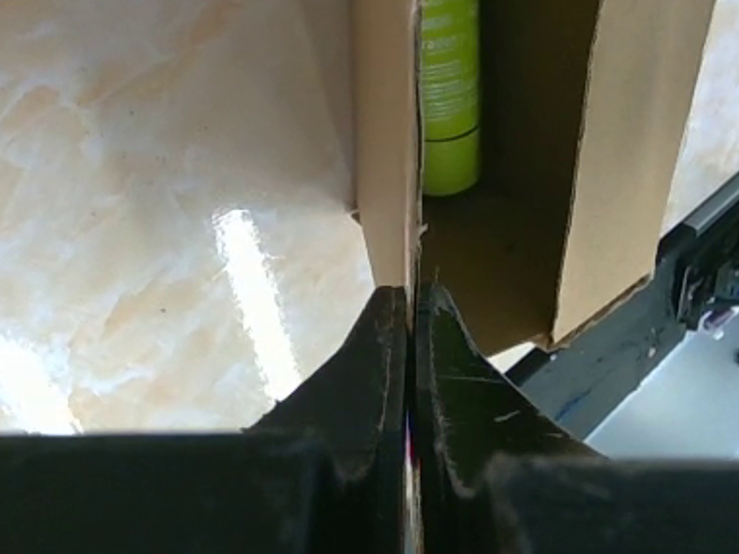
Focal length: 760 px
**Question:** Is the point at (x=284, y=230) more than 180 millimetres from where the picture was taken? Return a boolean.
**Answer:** True

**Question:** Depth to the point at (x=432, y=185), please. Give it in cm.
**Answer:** 26.0 centimetres.

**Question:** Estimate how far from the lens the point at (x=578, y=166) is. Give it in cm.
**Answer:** Somewhere near 17.8 centimetres.

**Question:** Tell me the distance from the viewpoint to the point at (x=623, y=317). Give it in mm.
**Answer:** I'd say 487 millimetres.

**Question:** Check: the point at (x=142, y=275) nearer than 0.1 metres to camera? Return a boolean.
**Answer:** False

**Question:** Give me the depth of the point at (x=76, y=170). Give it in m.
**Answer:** Approximately 0.196 metres.

